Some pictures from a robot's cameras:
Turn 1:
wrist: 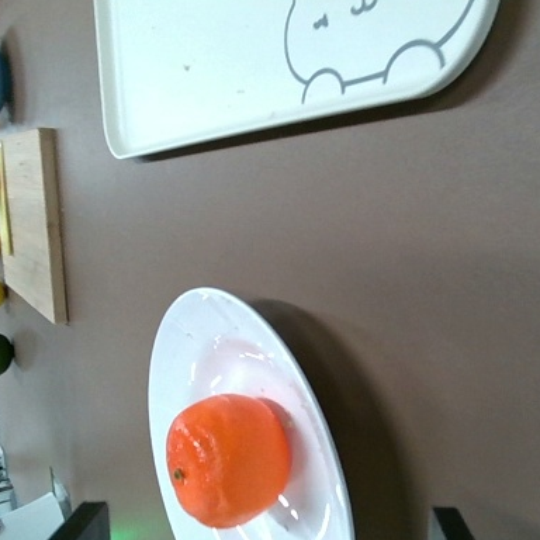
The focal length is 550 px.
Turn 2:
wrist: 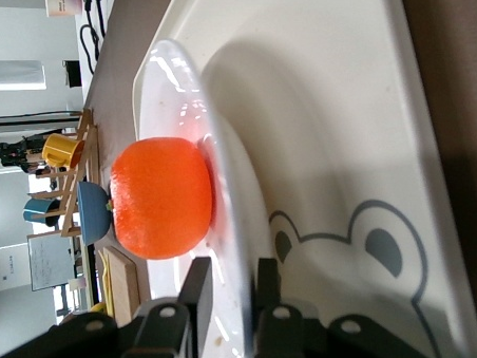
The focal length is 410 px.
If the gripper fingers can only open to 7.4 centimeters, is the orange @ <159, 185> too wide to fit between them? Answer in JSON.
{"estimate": false}
